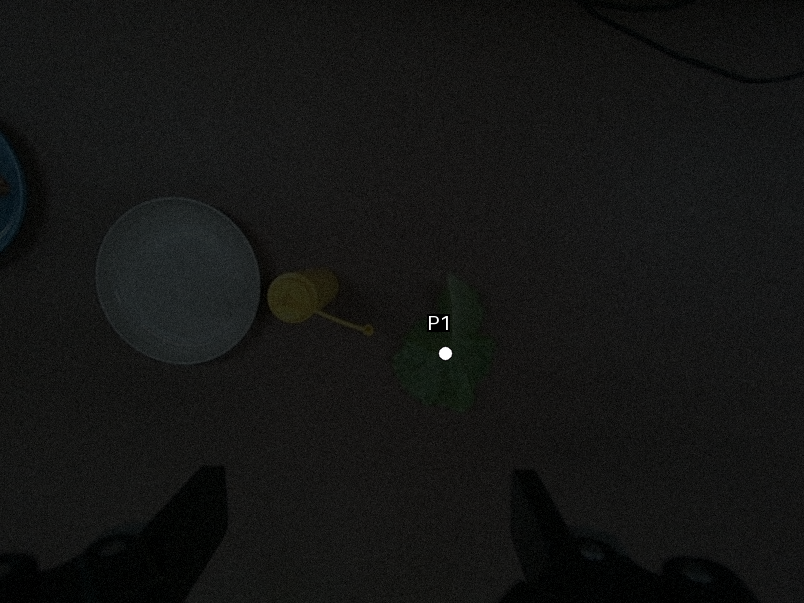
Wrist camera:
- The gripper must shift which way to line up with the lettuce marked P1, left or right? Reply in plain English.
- The lateral correction needed for the lettuce marked P1 is to the right.
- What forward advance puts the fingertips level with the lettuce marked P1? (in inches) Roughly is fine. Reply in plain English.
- The gripper's remaining advance to be level with the lettuce marked P1 is 16 inches.
